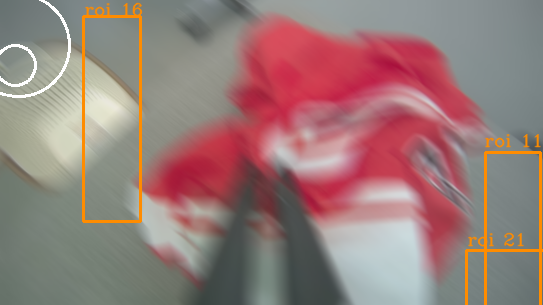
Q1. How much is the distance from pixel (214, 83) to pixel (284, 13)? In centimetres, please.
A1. about 15.6 centimetres

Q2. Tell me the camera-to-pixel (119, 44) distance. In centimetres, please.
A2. about 68.5 centimetres

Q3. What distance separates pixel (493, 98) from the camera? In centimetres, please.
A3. about 42.2 centimetres

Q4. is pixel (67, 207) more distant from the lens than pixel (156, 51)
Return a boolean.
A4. false

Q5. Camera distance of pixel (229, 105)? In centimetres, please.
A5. about 20.2 centimetres

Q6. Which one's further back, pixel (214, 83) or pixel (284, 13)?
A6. pixel (284, 13)

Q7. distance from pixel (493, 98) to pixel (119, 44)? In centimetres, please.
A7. about 104.4 centimetres

